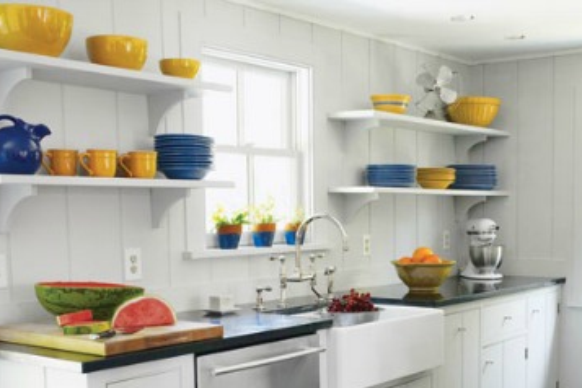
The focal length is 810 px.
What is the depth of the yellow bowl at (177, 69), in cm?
297.5
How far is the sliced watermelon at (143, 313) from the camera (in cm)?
257.6
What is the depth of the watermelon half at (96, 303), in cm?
260.5
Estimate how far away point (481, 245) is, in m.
4.719
